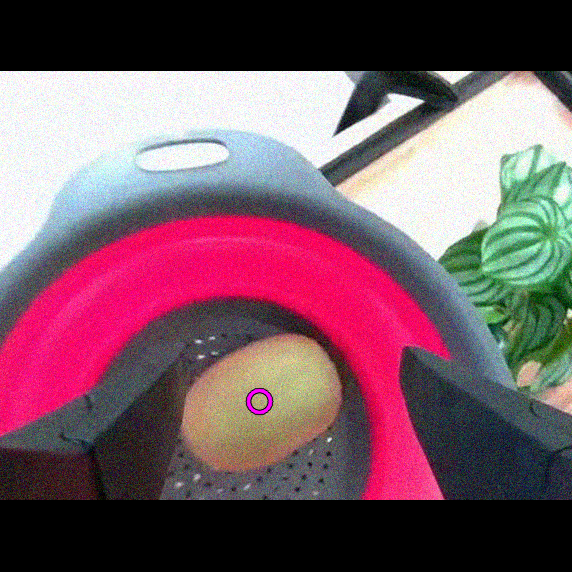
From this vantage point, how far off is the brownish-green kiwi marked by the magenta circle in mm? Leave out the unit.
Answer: 164
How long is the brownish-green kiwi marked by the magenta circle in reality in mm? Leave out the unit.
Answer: 71
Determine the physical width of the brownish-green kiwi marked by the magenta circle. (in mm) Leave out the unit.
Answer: 48
